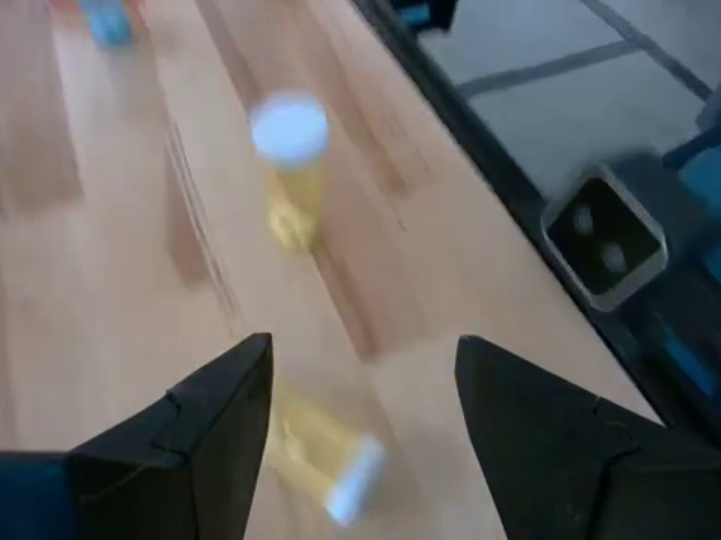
<question>Pixel (x=703, y=329) and pixel (x=714, y=44): which of them is farther from the lens?
[A] pixel (x=703, y=329)
[B] pixel (x=714, y=44)</question>
<answer>[B] pixel (x=714, y=44)</answer>
<question>Are the camera and the yellow medicine bottle at (x=314, y=447) separated by more than 0.1 m?
[A] Yes
[B] No</question>
<answer>[A] Yes</answer>
<question>From the camera's point of view, how much farther is pixel (x=690, y=42) than pixel (x=445, y=435)?
[A] 0.91 m
[B] 4.86 m
[C] 2.78 m
[D] 1.59 m</question>
<answer>[D] 1.59 m</answer>
<question>Find the depth of pixel (x=706, y=209).
[A] 0.17 m
[B] 0.25 m</question>
<answer>[A] 0.17 m</answer>
<question>How far from the camera would you say pixel (x=538, y=362) is?
[A] 0.37 m
[B] 0.20 m</question>
<answer>[B] 0.20 m</answer>
<question>How far is the yellow medicine bottle at (x=314, y=447) from pixel (x=445, y=435)?
[A] 0.18 m
[B] 0.09 m
[C] 0.35 m
[D] 0.05 m</question>
<answer>[D] 0.05 m</answer>
